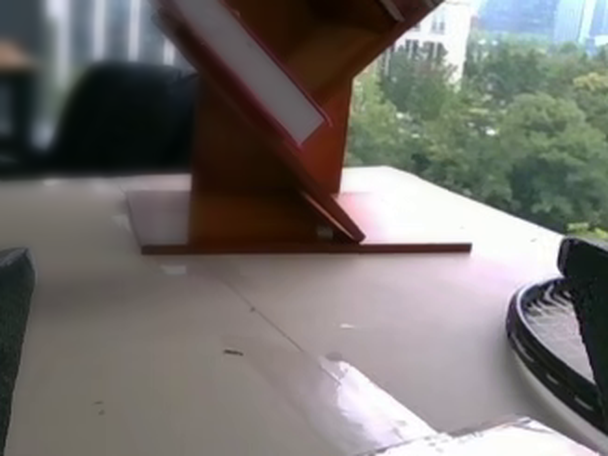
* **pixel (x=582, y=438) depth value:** 35.4 centimeters.
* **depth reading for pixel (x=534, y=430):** 32.5 centimeters.
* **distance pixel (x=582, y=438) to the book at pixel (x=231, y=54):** 32.3 centimeters.
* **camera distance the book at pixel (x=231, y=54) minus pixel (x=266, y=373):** 11.3 centimeters.
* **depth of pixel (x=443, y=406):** 38.2 centimeters.
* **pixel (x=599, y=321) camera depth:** 9.7 centimeters.
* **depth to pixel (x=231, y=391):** 37.7 centimeters.
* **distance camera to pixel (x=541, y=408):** 38.5 centimeters.
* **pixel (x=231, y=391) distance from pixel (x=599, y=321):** 29.8 centimeters.
